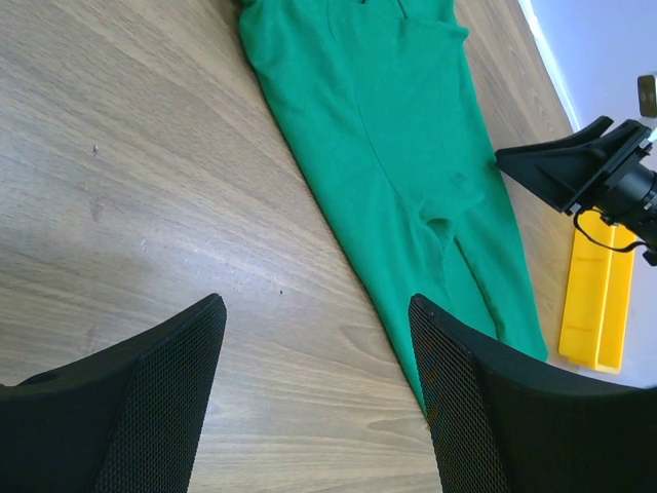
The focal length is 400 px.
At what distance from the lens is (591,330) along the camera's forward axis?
2.229 ft

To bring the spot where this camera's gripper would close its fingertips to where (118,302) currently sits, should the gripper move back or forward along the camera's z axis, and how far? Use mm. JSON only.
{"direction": "forward", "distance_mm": 38}

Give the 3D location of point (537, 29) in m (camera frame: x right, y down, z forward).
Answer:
(0.287, -0.311, 0.553)

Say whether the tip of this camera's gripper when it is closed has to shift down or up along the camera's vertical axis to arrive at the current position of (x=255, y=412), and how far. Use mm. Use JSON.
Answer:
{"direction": "down", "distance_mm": 83}

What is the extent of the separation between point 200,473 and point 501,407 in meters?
0.21

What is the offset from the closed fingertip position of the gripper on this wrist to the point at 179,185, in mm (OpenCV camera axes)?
(-72, -51, 56)

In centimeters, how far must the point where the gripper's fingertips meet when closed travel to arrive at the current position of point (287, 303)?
11.6

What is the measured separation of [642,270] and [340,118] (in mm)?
904

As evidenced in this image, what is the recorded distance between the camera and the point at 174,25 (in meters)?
0.20

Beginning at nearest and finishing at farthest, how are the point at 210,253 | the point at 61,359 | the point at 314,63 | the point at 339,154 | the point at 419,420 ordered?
1. the point at 61,359
2. the point at 210,253
3. the point at 314,63
4. the point at 339,154
5. the point at 419,420

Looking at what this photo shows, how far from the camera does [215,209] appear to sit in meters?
0.22

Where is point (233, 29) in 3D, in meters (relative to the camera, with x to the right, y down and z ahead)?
(-0.055, -0.124, 0.222)

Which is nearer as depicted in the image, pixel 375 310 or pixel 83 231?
pixel 83 231

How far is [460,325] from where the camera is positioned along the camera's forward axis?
111mm

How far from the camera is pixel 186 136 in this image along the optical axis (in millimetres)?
206

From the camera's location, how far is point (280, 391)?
26.2 centimetres

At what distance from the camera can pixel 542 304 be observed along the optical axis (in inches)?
24.98

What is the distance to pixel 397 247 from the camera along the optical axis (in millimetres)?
337

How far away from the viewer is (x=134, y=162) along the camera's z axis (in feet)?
0.62

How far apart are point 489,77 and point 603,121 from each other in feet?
0.43

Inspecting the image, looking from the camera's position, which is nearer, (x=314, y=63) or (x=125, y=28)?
(x=125, y=28)

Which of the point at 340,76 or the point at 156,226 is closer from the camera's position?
the point at 156,226

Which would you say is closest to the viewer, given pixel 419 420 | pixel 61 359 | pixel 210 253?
pixel 61 359

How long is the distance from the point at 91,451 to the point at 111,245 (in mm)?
135

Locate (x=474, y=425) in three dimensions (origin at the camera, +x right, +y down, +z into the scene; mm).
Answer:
(30, 36, 84)

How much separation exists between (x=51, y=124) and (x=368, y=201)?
7.83 inches
